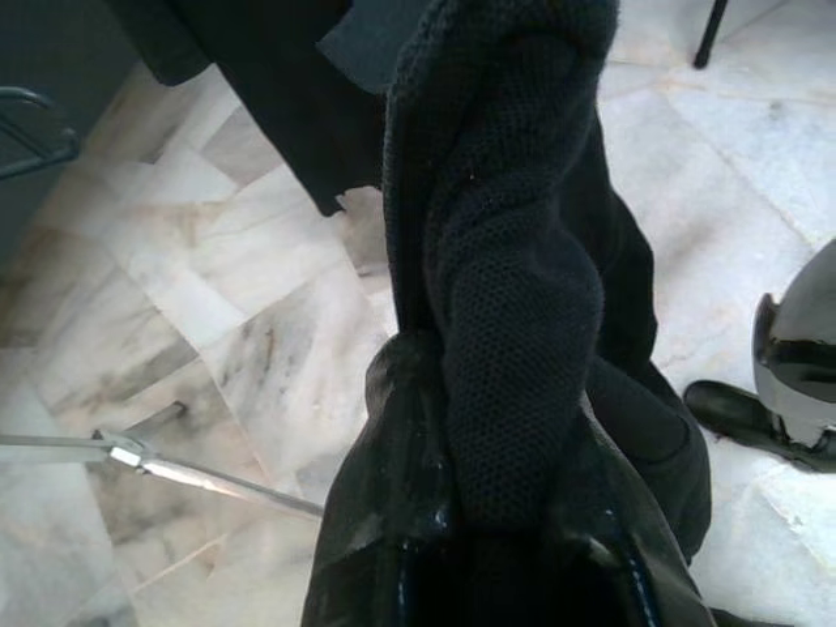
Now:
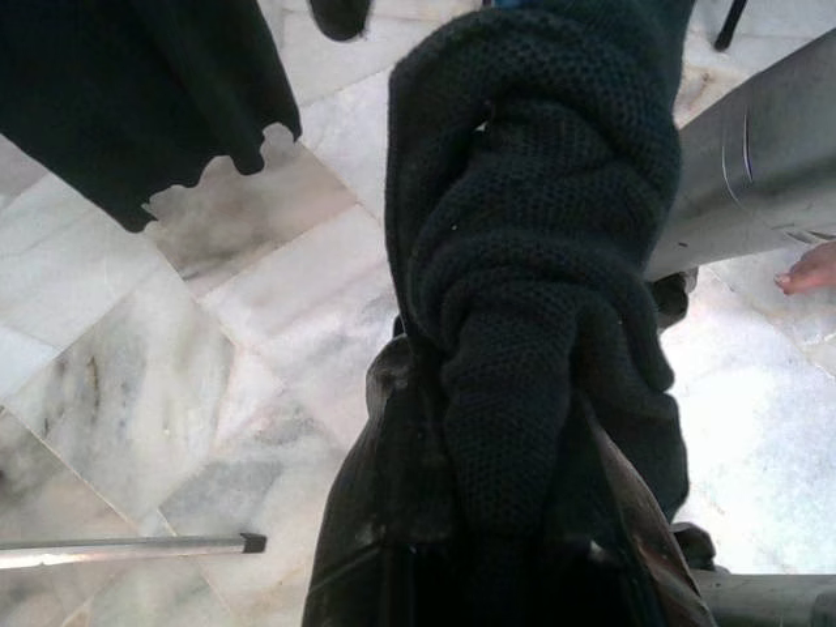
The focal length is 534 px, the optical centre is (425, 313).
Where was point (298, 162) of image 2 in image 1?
hidden
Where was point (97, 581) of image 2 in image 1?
[234, 521]
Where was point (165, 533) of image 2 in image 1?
[294, 495]
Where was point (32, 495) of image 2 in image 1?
[203, 432]
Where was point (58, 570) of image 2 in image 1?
[208, 498]
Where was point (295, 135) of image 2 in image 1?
hidden
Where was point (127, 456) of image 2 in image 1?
[280, 420]
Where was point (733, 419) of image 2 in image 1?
out of view
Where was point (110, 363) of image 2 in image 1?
[284, 336]
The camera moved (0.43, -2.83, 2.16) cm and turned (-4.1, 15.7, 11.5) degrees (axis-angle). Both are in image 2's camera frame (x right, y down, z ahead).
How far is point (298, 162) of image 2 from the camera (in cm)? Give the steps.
In image 1: hidden, so can't triangulate
Depth ≈ 94.7 cm
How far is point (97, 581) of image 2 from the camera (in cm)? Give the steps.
In image 1: (234, 521)
Lens distortion: small
Without the rotation = (234, 521) rotated by (4.1, -15.7, -11.5) degrees = (106, 556)
Shift in y = 556 - 581 = -25 px
Pixels from centre = 556 - 313 = 243 px
Depth = (focal length × move down - pixels from centre × move ahead) / shift = (534 × (-2.83) - 243 × 2.16) / (-25) = (-1511.22 - 524.88) / (-25) = -2036.1 / (-25) = 81.4 cm
